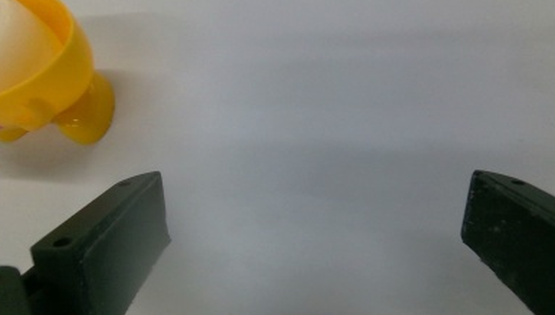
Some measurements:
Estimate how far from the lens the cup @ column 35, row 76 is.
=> approximately 5.3 inches
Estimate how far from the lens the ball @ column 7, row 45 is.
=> approximately 5.7 inches
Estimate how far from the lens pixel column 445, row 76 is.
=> approximately 5.9 inches
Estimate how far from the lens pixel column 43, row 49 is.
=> approximately 6.0 inches
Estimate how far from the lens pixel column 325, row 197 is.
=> approximately 5.6 inches
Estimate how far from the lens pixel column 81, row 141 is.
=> approximately 7.3 inches
